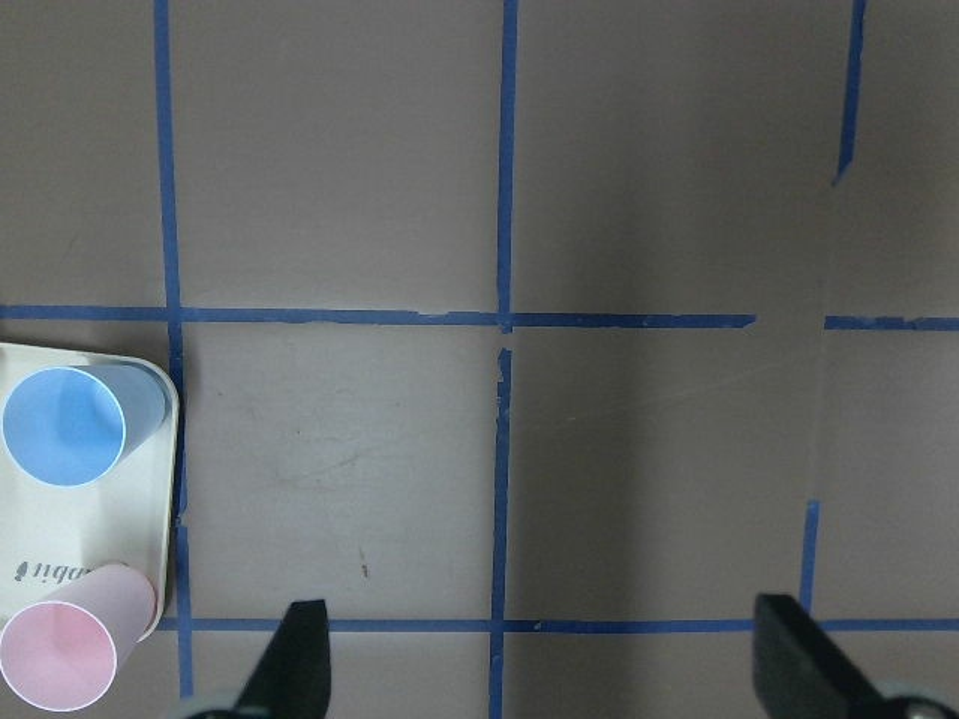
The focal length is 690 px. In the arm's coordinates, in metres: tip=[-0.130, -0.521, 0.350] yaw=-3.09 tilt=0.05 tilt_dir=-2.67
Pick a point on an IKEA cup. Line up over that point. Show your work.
IKEA cup: pixel (75, 420)
Spot straight below the gripper: (481, 395)
Error right in the image ≈ -0.284 m
Error up in the image ≈ -0.006 m
Image right, in the arm's axes = (cos(yaw), sin(yaw)) = (cos(-3.09), sin(-3.09)) = (-0.999, -0.052)
Image up, in the arm's axes = (-sin(yaw), cos(yaw)) = (0.052, -0.999)
Move = error right × image right + error up × image up = -0.284 × (-0.999, -0.052) + (-0.006) × (0.052, -0.999) = (0.283, 0.021) m
Target = tip + move = (-0.130, -0.521) + (0.283, 0.021) = (0.153, -0.500) m
Length of the move = √(0.283² + 0.021²) = 0.284 m
Lined up already (within 0.02 m)? 0.284 ≥ 0.02, so no
